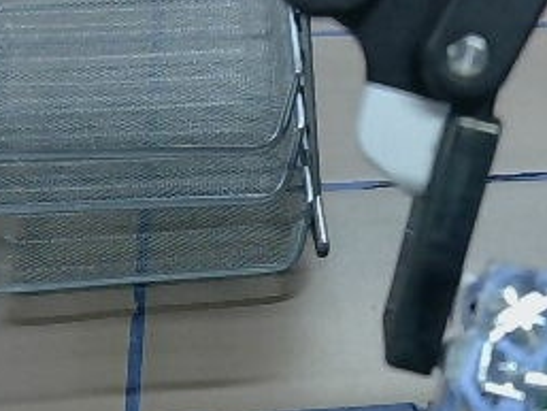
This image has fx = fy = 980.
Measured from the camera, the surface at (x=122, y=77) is 32.4 inches away.
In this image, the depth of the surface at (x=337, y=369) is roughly 27.7 inches.
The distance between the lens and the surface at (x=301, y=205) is 32.5 inches.
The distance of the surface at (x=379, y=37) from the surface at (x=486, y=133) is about 0.8 inches.
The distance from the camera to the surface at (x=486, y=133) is 5.3 inches.
